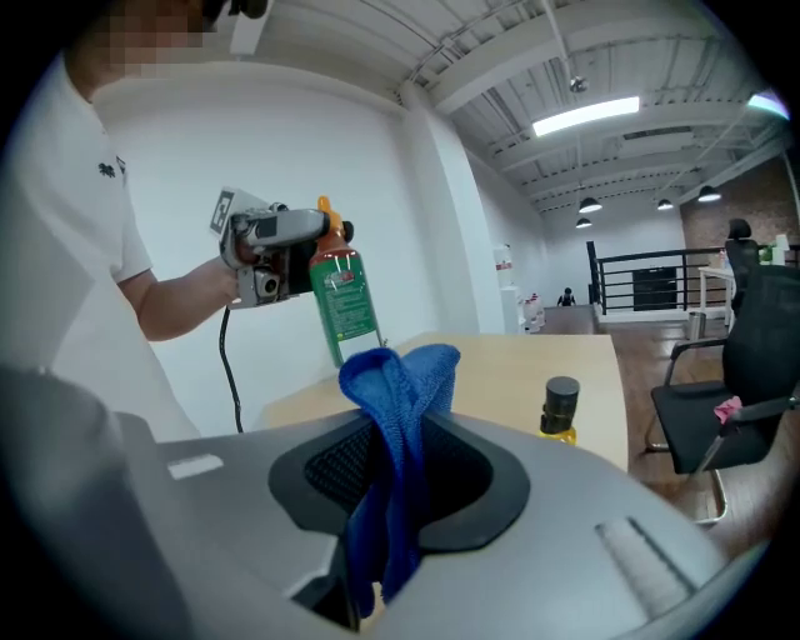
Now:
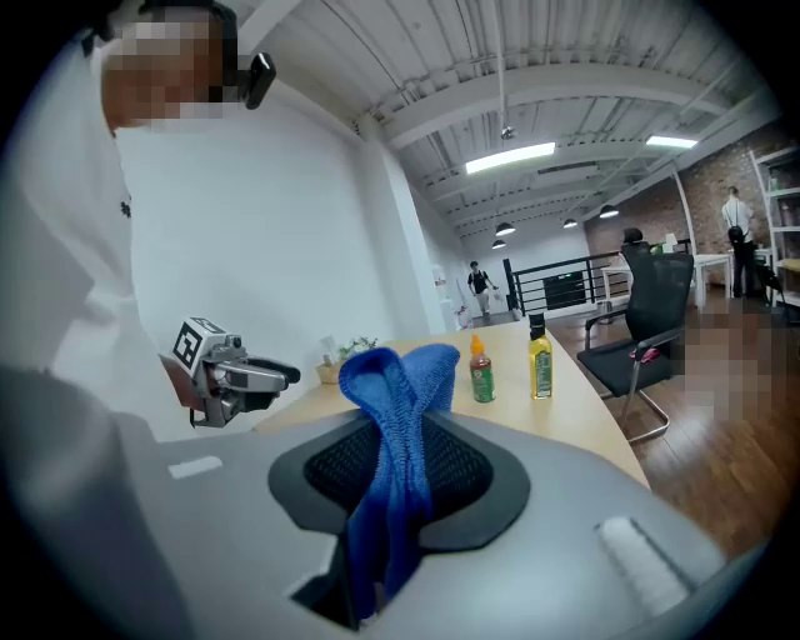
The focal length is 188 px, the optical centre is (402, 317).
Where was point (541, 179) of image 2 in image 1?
[629, 146]
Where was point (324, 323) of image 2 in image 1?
hidden
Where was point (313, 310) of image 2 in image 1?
hidden
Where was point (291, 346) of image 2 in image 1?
[313, 336]
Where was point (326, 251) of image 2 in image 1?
[359, 237]
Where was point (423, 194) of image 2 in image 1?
[490, 163]
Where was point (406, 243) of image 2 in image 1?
[457, 221]
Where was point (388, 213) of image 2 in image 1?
[436, 187]
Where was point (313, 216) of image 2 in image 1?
[344, 201]
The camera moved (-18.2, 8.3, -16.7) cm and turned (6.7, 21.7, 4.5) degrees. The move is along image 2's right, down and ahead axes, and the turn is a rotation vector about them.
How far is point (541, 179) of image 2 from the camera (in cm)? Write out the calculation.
Same point in image 1: (629, 146)
Lens distortion: too large to triangulate
Depth by eye ≈ 270.3 cm
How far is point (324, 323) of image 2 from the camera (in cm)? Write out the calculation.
Same point in image 1: hidden, so can't triangulate
Depth by eye ≈ 95.3 cm
